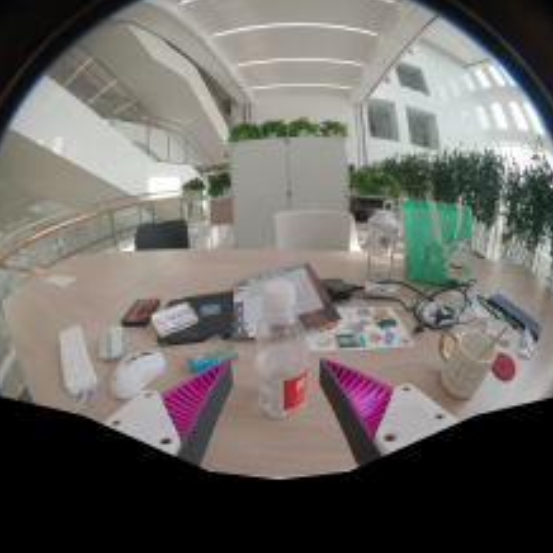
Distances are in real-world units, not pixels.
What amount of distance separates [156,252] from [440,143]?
853.3 cm

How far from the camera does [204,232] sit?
3.470 meters

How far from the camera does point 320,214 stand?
38.48 inches

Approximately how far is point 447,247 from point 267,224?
8.454ft

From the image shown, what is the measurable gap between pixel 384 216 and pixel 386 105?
27.370 ft

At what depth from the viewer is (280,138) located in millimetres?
2512

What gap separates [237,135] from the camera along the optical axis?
2528mm

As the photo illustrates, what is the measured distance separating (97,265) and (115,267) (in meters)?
0.237

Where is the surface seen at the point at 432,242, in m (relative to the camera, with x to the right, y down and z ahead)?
(0.455, -0.101, 0.524)

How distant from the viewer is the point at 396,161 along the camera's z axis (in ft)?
12.326

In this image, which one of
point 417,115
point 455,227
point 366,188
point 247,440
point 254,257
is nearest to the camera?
point 247,440

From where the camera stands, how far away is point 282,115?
6367 mm

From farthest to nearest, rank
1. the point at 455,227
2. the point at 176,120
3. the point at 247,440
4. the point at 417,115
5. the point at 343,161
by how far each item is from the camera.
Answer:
1. the point at 417,115
2. the point at 176,120
3. the point at 343,161
4. the point at 455,227
5. the point at 247,440

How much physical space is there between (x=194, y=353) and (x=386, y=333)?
1.201 feet

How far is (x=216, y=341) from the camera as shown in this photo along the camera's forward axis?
1.251 feet

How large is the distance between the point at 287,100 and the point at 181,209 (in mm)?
5600

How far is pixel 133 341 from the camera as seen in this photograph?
14.88 inches

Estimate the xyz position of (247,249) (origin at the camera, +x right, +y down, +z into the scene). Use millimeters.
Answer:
(-129, -117, 966)

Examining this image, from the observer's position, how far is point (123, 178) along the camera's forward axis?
271.7 cm

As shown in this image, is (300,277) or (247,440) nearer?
(247,440)

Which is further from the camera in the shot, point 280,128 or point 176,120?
point 176,120

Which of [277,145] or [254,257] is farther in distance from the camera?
[277,145]

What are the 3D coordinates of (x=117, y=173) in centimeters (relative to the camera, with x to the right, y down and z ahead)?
(-257.0, -166.0, 256.6)
